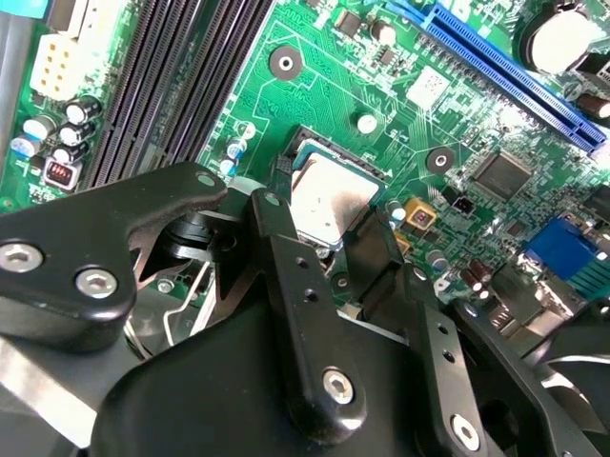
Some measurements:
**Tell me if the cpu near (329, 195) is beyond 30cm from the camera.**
No

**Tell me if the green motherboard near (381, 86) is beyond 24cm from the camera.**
No

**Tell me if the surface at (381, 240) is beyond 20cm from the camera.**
No

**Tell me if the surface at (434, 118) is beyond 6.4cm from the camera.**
Yes

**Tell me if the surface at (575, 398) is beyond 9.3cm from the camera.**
Yes

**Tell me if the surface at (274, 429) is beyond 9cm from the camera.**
No

